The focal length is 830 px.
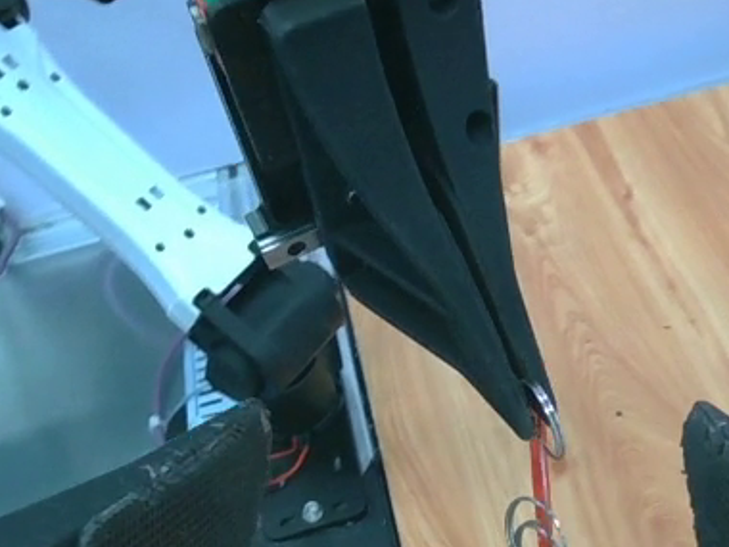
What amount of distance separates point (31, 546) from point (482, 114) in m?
0.15

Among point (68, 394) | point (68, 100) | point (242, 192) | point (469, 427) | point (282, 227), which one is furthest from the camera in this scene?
point (242, 192)

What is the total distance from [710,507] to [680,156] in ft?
2.17

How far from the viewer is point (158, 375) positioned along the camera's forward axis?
68.1 cm

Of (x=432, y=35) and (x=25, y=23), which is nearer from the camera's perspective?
(x=432, y=35)

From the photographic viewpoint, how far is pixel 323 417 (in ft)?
1.93

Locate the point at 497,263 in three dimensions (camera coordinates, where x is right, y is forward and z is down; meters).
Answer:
(0.035, 0.213, -0.002)

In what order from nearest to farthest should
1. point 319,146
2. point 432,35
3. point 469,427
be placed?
point 432,35 < point 319,146 < point 469,427

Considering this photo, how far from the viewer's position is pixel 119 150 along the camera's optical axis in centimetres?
51.1

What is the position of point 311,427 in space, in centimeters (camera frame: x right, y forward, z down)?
(-3.4, 58.7, 10.8)

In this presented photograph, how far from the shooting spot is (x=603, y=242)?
0.67 metres

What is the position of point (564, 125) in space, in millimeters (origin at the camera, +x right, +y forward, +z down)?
(195, 785, -143)

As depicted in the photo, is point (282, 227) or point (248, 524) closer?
point (248, 524)

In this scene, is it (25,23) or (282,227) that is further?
(25,23)

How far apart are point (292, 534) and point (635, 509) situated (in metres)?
0.23

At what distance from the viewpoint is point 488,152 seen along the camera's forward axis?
0.21 metres

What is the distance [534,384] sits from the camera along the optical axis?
0.22 metres

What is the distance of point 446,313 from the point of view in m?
0.22

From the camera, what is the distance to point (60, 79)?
51.6cm

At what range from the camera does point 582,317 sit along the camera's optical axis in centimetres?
62.4

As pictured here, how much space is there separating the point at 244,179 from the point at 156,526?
29.15 inches

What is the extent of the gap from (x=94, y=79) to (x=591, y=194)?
1.451ft

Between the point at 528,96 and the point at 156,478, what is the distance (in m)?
0.78
